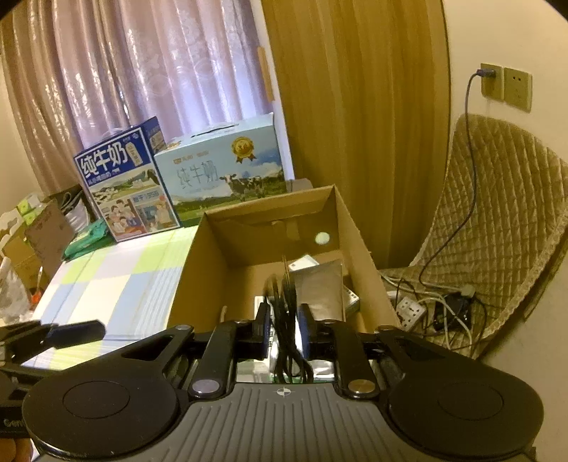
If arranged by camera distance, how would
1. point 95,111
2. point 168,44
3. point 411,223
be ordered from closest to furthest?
point 411,223 → point 168,44 → point 95,111

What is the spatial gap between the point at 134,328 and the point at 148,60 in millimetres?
1440

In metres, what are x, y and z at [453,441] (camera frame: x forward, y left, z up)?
(0.033, -0.033, -0.038)

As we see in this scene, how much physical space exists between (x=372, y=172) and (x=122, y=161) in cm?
67.6

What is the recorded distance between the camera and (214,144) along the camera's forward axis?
518 mm

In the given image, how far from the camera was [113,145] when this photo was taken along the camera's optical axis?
1.607 feet

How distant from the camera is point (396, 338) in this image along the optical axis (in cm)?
7.9

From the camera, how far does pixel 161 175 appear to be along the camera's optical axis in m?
0.55

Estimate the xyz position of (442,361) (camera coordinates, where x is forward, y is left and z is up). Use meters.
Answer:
(0.060, -0.045, -0.033)

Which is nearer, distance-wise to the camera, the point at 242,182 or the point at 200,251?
the point at 200,251

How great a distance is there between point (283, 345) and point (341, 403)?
0.08m

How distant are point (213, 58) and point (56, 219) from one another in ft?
4.12

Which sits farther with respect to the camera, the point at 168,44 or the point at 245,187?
the point at 168,44

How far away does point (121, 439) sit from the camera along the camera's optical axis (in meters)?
0.03

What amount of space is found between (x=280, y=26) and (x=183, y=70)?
0.97m

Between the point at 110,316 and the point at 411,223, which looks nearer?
the point at 110,316

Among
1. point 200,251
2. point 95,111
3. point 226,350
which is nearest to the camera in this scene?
point 226,350

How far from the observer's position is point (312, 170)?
72.1 cm

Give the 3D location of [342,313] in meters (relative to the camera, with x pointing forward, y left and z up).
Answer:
(0.308, -0.071, -0.081)

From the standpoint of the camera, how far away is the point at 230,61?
44.56 inches

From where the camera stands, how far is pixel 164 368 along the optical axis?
61mm

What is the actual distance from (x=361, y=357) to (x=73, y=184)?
6.837ft

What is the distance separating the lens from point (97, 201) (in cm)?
57.0
